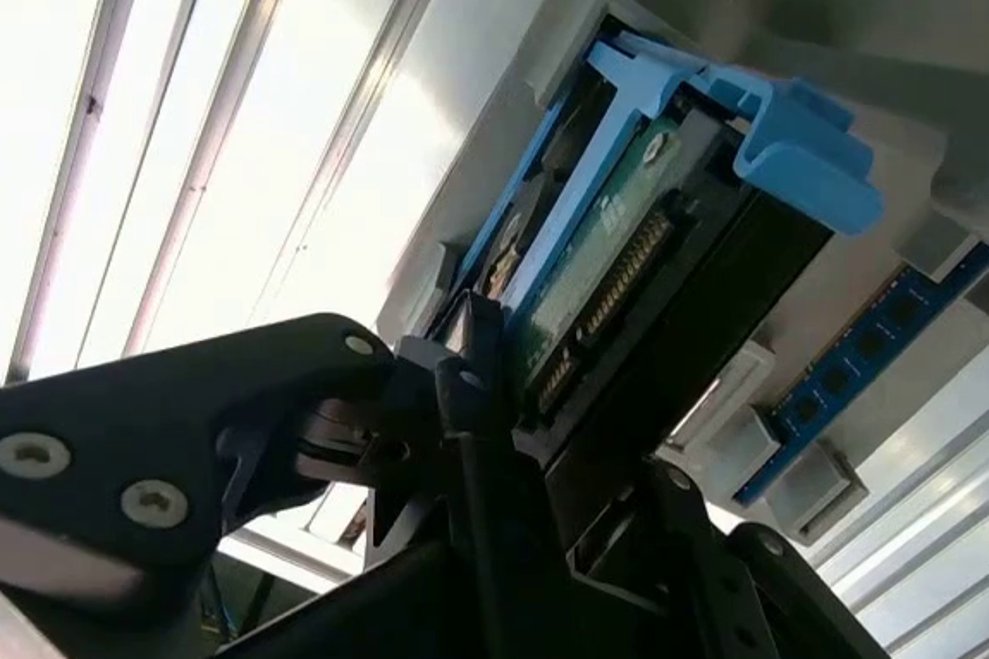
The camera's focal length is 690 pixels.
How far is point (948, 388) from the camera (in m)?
0.277
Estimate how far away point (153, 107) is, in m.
0.231
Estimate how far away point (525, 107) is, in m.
0.223
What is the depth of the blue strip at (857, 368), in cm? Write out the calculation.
True span ≈ 1.9 cm
Opposite edges: (834, 345), (871, 382)
Span in the image = √((871 − 834)² + (382 − 345)²) = 52 px
Depth = focal length × true span / span in the image = 690 × 1.9 / 52 = 25.2 cm
